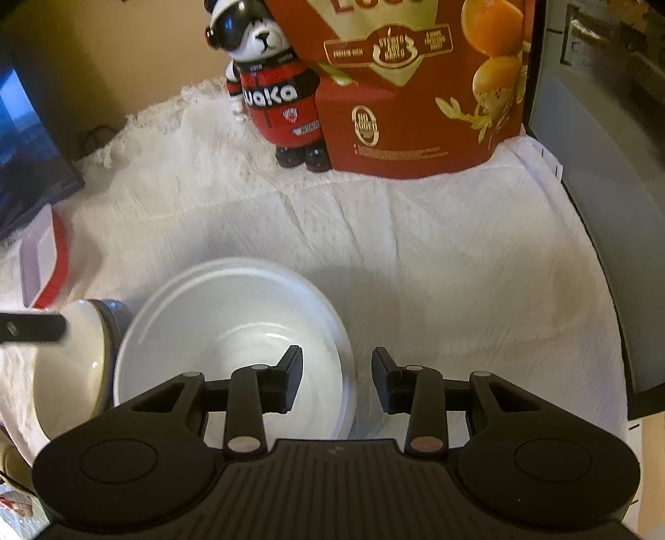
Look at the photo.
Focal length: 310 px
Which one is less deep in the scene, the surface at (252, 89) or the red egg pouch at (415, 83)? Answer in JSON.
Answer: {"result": "red egg pouch at (415, 83)"}
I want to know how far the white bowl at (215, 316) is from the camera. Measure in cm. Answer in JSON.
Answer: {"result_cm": 19}
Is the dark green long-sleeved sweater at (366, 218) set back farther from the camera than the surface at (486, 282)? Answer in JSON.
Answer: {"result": null}
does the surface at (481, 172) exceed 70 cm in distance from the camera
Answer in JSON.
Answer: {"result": false}
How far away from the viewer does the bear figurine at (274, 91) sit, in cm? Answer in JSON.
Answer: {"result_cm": 26}
